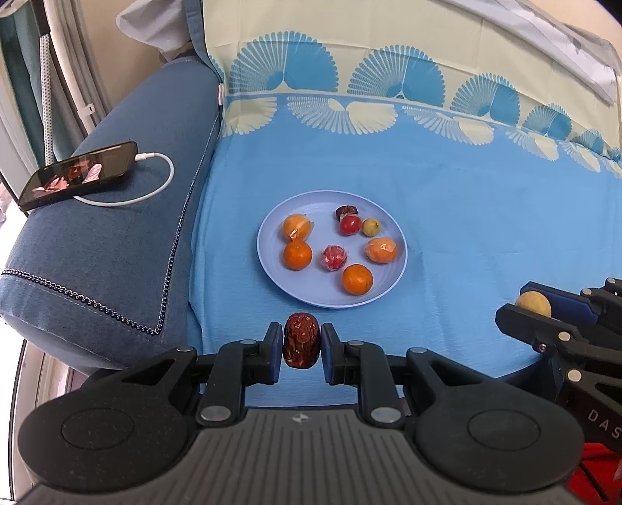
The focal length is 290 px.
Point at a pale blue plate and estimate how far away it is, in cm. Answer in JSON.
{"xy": [271, 241], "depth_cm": 38.7}
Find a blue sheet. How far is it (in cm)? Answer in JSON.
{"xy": [466, 202], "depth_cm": 45.7}
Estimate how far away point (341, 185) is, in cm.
47.8
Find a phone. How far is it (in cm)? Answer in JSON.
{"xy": [78, 177], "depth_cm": 23.6}
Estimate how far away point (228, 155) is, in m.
0.521
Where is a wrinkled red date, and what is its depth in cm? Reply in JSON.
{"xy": [301, 340], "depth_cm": 13.0}
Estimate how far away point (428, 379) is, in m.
0.073
